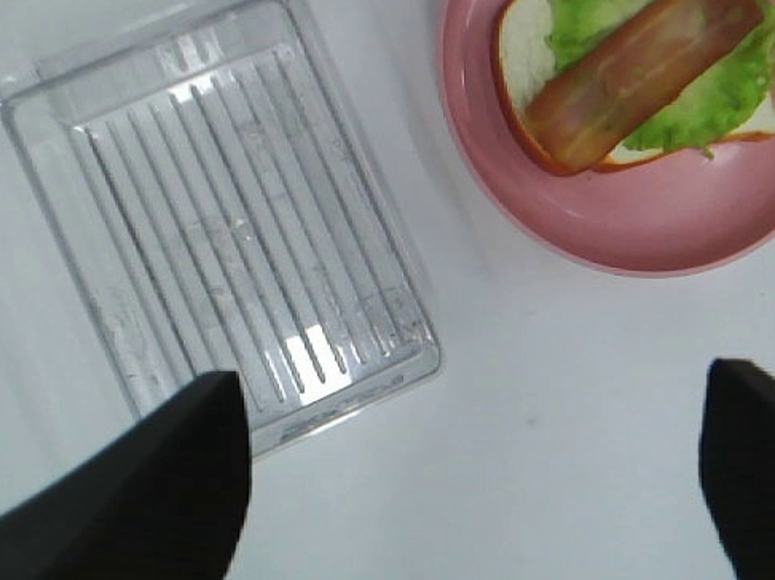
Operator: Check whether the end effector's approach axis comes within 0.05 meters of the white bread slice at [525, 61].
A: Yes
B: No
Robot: A
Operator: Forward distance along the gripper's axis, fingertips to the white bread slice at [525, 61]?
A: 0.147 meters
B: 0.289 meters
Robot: B
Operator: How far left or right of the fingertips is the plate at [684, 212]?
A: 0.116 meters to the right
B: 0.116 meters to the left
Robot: A
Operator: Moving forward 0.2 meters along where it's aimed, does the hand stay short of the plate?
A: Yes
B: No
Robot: A
